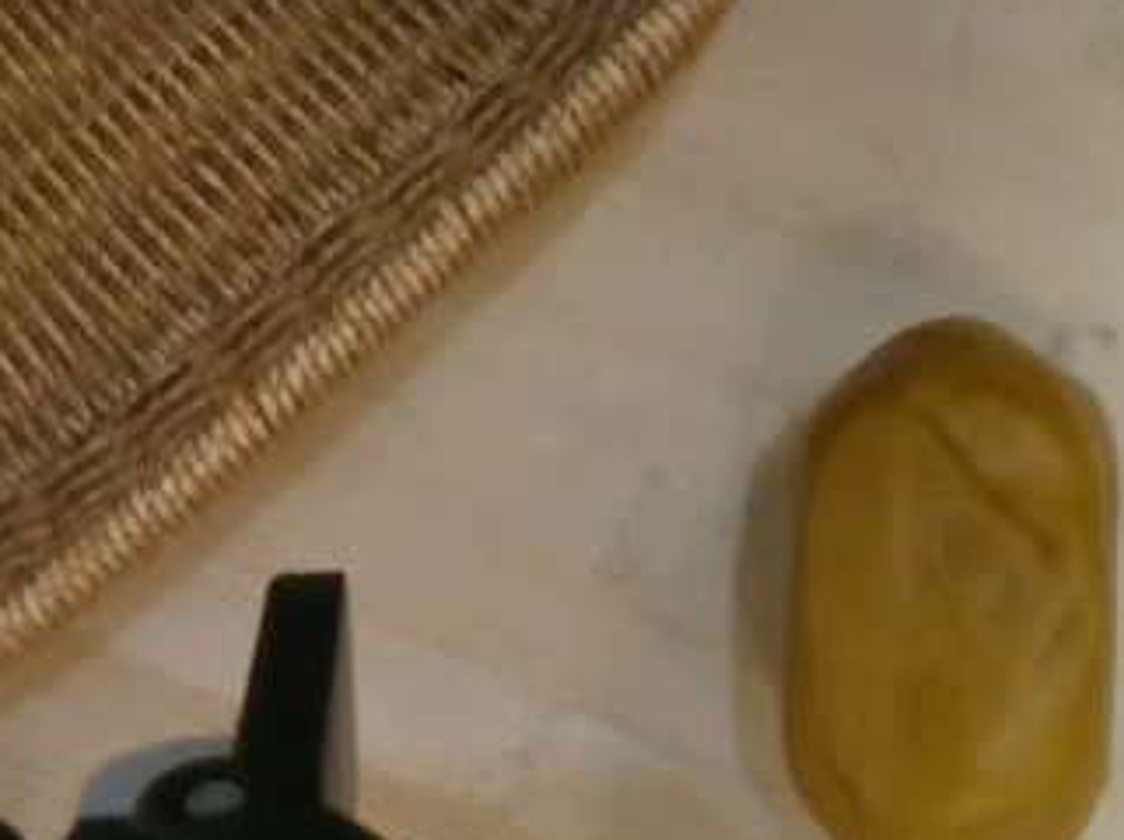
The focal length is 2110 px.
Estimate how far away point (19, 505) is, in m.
0.40
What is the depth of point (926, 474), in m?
0.33
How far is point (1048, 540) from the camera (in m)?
0.32
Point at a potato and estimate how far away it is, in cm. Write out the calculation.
Location: (954, 603)
Edge pixels: (790, 598), (1115, 615)
Size in pixels = sqrt((1115 - 790)^2 + (615 - 598)^2) = 325 px
True size: about 4.9 cm
Distance = focal length * true size / size in pixels = 2110 * 4.9 / 325 = 31.8 cm
